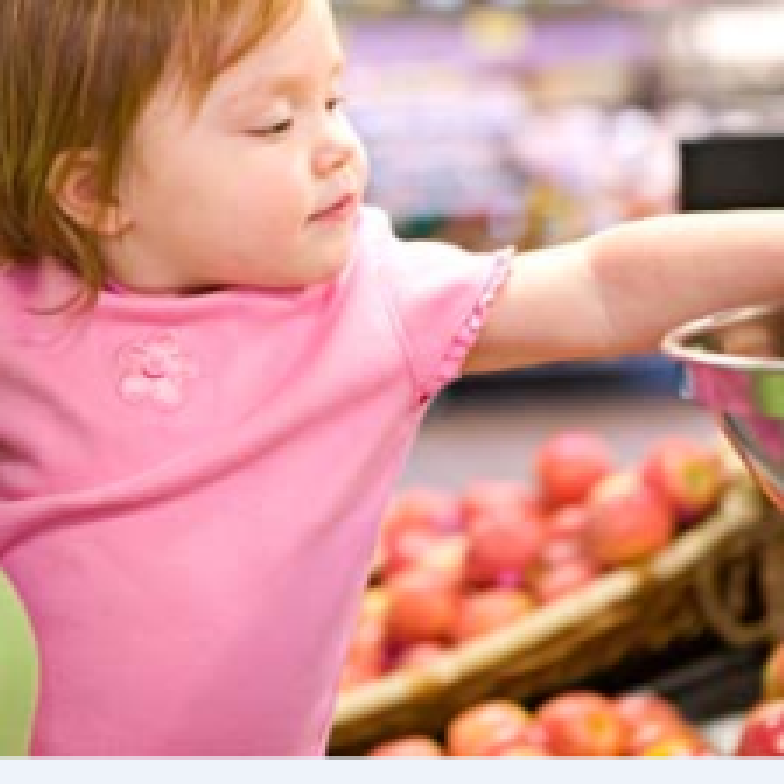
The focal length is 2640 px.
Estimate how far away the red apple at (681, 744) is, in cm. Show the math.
Edges: (638, 752), (714, 751)
Real size ~ 7.8 cm
Size in pixels = sqrt((714 - 638)**2 + (752 - 751)**2) = 76 px
Distance = focal length * real size / size in pixels = 2640 * 7.8 / 76 = 270.9 cm
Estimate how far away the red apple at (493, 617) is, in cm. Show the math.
Edges: (452, 629), (532, 597)
Real size ~ 10.3 cm
Size in pixels = sqrt((532 - 452)**2 + (629 - 597)**2) = 86 px
Distance = focal length * real size / size in pixels = 2640 * 10.3 / 86 = 316.2 cm
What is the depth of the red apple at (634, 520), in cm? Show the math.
Edges: (626, 471), (626, 566)
Real size ~ 11.3 cm
Size in pixels = 566 - 471 = 95 px
Distance = focal length * real size / size in pixels = 2640 * 11.3 / 95 = 314.0 cm
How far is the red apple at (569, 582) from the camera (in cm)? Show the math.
Edges: (534, 594), (594, 565)
Real size ~ 8.2 cm
Size in pixels = sqrt((594 - 534)**2 + (594 - 565)**2) = 67 px
Distance = focal length * real size / size in pixels = 2640 * 8.2 / 67 = 323.1 cm
